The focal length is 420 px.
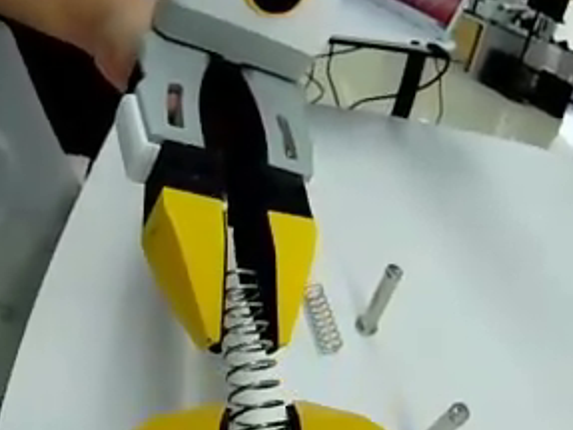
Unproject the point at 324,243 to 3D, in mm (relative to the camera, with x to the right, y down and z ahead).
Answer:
(33, 24, 364)

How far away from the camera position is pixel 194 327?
0.414 ft

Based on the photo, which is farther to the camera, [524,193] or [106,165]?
[524,193]

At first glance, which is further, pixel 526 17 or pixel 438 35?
pixel 526 17

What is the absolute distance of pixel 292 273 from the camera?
0.15m

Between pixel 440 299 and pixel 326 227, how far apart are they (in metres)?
0.12

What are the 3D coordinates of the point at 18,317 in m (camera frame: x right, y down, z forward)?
(-0.186, 0.072, 0.247)

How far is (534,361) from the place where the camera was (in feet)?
0.96

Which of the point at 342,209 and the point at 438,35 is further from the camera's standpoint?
the point at 438,35

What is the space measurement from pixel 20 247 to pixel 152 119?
0.663ft

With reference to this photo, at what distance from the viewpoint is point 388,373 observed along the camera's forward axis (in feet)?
0.87

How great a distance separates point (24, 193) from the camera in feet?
0.94

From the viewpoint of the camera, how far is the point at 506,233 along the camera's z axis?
0.45 m

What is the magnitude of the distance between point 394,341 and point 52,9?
0.33 metres

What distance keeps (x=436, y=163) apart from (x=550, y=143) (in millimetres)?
3823

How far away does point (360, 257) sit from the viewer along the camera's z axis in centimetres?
35.8

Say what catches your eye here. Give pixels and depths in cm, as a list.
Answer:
- spring (250, 351): 12.3 cm

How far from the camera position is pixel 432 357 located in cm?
28.2
